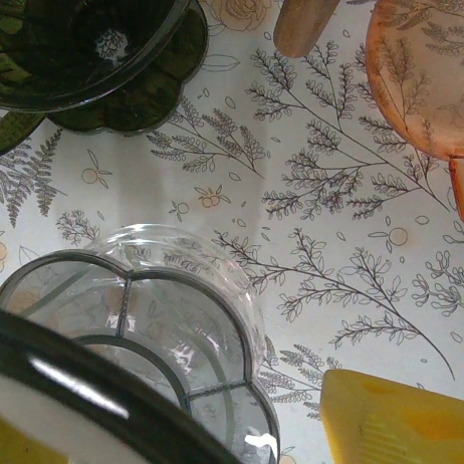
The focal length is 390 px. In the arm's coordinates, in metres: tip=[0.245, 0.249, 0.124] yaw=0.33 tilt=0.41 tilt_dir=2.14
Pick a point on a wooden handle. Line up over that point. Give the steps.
Wooden handle: pixel (302, 20)
Going straight down, the gripper lands at: (219, 299)
Error right in the picture ≈ 0.036 m
Error up in the picture ≈ 0.117 m
Picture right, in the arm's axes = (cos(yaw), sin(yaw)) = (cos(0.33), sin(0.33)) = (0.946, 0.324)
Picture up, in the arm's axes = (-sin(yaw), cos(yaw)) = (-0.324, 0.946)
Move = error right · picture right + error up · picture up = 0.036 · (0.946, 0.324) + 0.117 · (-0.324, 0.946) = (-0.004, 0.122) m
Target = tip + move = (0.245, 0.249) + (-0.004, 0.122) = (0.241, 0.371) m
Length of the move = √((-0.004)² + 0.122²) = 0.122 m
Lined up already (within 0.02 m)? 0.122 ≥ 0.02, so no
